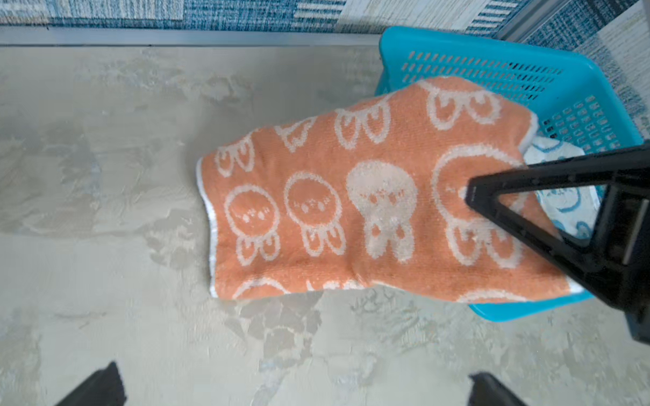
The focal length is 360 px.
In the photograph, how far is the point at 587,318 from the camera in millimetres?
480

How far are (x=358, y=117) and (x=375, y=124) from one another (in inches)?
0.51

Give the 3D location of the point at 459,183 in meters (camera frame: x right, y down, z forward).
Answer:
(0.078, -0.012, 0.218)

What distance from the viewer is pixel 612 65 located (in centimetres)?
56.3

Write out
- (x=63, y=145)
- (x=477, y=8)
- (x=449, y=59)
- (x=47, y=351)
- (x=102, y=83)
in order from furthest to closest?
1. (x=477, y=8)
2. (x=449, y=59)
3. (x=102, y=83)
4. (x=63, y=145)
5. (x=47, y=351)

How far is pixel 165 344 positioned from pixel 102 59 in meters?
0.26

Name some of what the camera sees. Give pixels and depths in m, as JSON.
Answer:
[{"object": "orange towel", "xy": [355, 210], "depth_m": 0.254}]

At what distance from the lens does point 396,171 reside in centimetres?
23.5

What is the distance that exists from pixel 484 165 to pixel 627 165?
0.06 m

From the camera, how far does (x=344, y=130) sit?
9.71 inches

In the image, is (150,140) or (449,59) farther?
(449,59)

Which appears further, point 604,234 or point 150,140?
point 150,140

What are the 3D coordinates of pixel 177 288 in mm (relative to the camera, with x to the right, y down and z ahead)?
(-123, 65, 291)

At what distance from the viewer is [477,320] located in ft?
1.34

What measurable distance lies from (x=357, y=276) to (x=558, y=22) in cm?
59.7

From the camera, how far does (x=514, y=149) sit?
0.692 ft

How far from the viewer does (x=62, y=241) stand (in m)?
0.27

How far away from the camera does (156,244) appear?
29.5 centimetres
